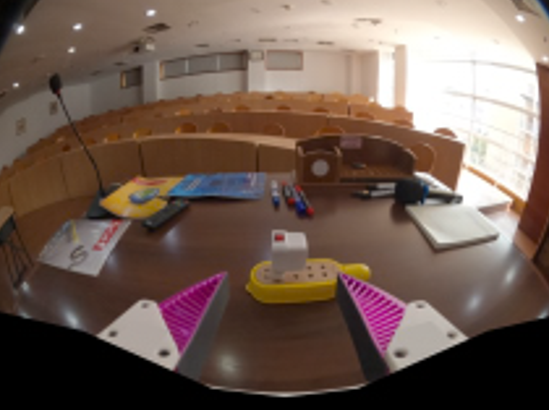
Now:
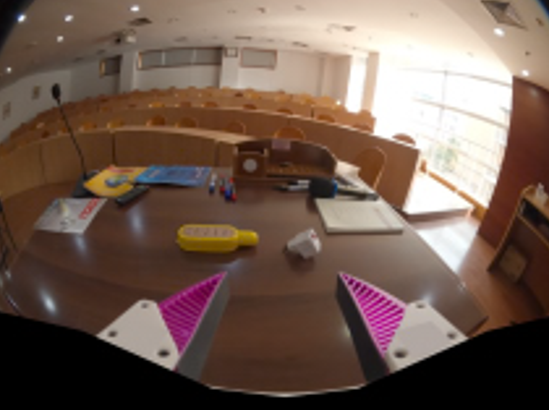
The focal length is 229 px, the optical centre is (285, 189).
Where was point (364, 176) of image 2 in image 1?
hidden
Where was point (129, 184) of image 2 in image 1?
[161, 199]
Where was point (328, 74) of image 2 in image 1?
[356, 71]
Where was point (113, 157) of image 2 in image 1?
[142, 168]
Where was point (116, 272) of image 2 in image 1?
hidden
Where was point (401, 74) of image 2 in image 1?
[430, 66]
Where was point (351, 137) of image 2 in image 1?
[395, 133]
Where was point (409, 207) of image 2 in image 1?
hidden
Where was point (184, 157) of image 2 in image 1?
[220, 164]
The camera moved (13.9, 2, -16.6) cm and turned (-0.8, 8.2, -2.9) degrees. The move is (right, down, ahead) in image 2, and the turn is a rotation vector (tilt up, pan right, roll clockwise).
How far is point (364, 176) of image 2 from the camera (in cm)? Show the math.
Match in image 1: hidden, so can't triangulate
Depth by eye ≈ 230.0 cm
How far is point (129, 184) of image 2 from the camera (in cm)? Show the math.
Match in image 1: (161, 199)
Lens distortion: too large to triangulate
Depth by eye ≈ 69.7 cm
